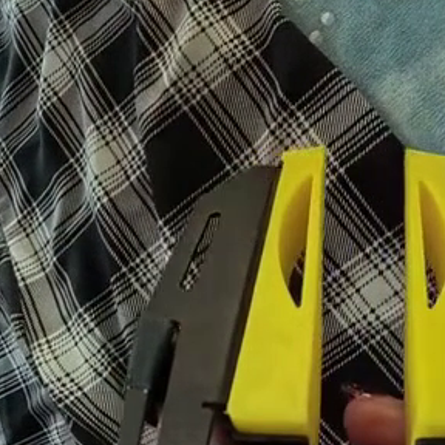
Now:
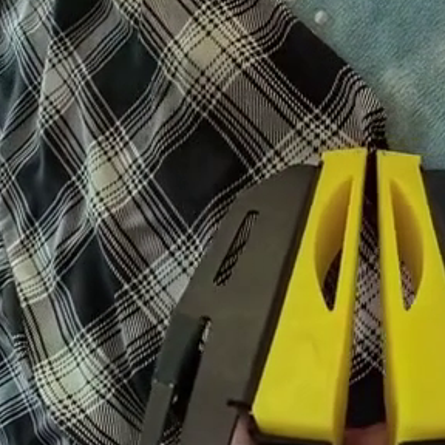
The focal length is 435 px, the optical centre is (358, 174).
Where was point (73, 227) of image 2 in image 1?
[71, 209]
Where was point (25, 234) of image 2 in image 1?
[22, 214]
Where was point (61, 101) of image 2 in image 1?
[59, 83]
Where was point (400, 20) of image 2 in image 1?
[404, 28]
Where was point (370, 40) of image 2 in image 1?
[374, 45]
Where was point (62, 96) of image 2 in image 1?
[61, 78]
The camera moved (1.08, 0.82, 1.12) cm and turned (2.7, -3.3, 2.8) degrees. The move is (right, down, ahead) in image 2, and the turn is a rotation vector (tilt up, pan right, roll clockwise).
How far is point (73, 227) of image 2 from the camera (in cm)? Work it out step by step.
In image 1: (71, 209)
Lens distortion: too large to triangulate
Depth by eye ≈ 19.8 cm
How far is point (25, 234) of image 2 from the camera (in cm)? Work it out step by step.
In image 1: (22, 214)
Lens distortion: too large to triangulate
Depth by eye ≈ 20.3 cm
